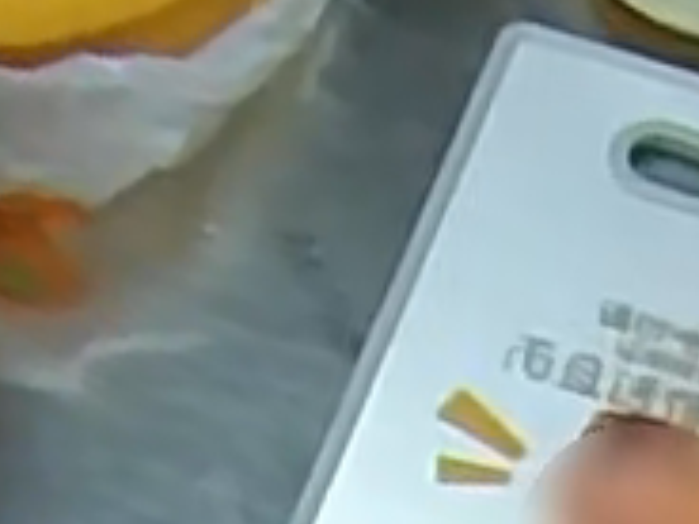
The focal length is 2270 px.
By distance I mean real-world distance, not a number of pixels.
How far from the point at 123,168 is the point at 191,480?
115 millimetres

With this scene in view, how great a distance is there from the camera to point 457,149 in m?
0.870

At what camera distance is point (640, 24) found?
2.975 feet

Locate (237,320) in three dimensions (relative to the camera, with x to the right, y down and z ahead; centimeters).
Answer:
(-4.1, 2.2, 83.3)

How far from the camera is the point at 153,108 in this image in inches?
31.81

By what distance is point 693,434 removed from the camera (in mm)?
810

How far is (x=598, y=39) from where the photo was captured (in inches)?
36.26

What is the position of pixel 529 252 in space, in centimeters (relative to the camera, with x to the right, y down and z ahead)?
(6.7, -0.3, 84.4)

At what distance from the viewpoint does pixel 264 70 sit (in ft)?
2.818

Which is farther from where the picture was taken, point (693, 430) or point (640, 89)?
point (640, 89)

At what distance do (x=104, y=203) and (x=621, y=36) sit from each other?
231 millimetres

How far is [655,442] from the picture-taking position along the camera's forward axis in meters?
0.798

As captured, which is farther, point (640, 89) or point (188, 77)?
point (640, 89)

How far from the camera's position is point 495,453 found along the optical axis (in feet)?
2.611

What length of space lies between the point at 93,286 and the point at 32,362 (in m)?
0.041

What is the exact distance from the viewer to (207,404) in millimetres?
804

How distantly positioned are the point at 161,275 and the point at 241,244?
1.28 inches

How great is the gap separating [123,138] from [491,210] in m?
0.145

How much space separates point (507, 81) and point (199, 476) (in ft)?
0.693

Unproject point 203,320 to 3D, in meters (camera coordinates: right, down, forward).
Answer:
(-0.054, 0.022, 0.836)
